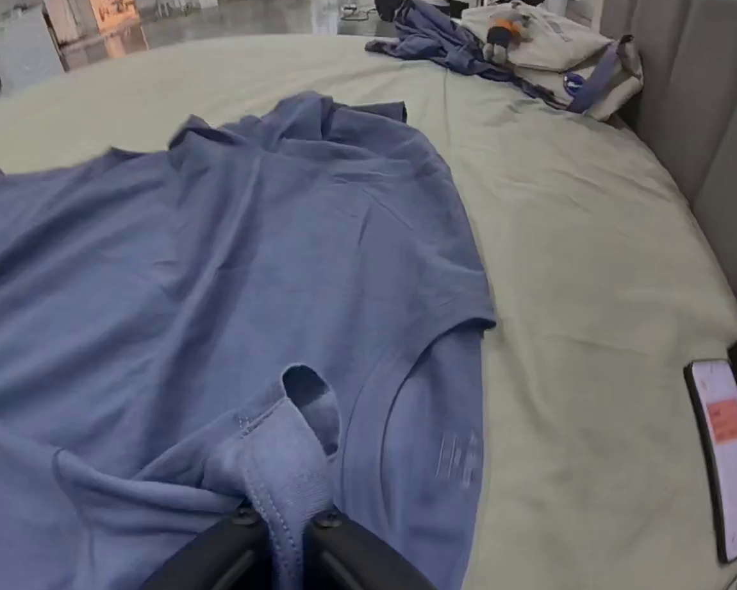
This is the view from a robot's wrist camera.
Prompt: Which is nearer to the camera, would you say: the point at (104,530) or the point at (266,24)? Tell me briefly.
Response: It's the point at (104,530).

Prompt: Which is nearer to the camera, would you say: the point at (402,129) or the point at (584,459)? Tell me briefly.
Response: It's the point at (584,459).

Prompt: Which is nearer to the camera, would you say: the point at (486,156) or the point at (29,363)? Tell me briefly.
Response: It's the point at (29,363).

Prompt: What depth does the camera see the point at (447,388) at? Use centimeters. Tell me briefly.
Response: The depth is 18.8cm.

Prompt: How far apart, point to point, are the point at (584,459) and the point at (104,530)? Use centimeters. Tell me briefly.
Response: It's about 25.6cm.

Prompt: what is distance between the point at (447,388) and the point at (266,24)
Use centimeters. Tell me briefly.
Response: I get 423.0cm.

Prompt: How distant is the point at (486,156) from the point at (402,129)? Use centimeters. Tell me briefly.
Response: Best guess: 9.3cm.

